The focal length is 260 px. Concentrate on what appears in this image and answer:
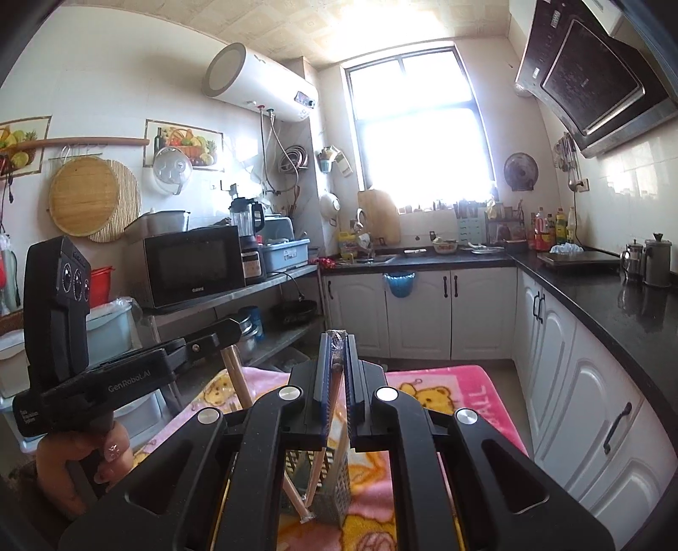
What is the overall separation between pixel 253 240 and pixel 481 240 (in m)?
1.562

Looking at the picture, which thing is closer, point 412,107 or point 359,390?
point 359,390

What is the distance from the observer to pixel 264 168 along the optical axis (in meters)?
1.777

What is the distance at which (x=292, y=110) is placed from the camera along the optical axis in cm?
163.7

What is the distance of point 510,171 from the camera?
58.75 inches

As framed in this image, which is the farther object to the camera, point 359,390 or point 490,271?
point 490,271

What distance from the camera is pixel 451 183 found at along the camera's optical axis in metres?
1.846

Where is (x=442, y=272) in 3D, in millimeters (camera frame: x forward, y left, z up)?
(1409, -606, 35)

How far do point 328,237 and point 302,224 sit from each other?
0.230 m

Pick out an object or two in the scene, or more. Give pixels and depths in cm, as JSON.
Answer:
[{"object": "basket", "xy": [335, 488], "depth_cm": 23.8}]

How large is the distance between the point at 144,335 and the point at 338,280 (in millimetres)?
1224

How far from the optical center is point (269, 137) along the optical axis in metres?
1.672

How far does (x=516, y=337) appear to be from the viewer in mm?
1217

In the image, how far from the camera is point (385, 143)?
6.650ft

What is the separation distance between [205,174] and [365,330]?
1433 millimetres

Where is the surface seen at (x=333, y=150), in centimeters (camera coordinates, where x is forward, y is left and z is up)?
(197.0, 2.6, 105.9)

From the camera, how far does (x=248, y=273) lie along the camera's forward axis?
1227mm
